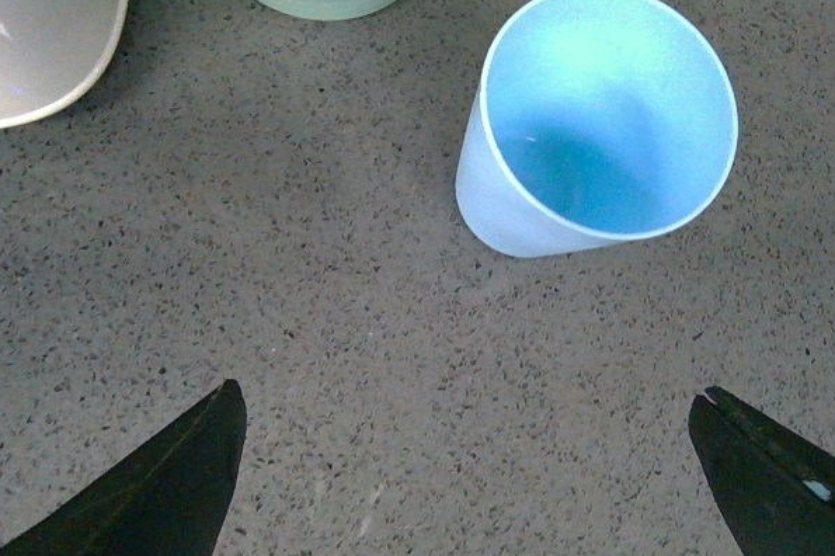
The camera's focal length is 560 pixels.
From the wrist camera view, how far is the cup at (602, 134) from the fingertips in cm? Roughly is fine.
=> ~15 centimetres.
